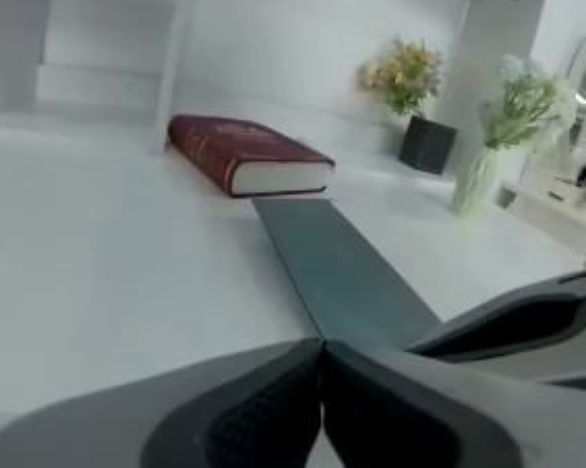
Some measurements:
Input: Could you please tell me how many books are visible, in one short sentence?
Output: There is one book visible.
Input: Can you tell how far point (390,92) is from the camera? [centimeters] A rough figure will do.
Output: 67 cm
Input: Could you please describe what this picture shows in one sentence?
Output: A gripper is at a flat, dark teal piece on a white surface, with a thick dark red book beyond it and two containers of flowers in the background.
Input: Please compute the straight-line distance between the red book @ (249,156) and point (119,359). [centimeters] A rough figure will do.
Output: 25 cm
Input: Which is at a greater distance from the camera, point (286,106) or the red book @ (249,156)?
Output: point (286,106)
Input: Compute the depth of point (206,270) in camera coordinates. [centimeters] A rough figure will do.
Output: 24 cm
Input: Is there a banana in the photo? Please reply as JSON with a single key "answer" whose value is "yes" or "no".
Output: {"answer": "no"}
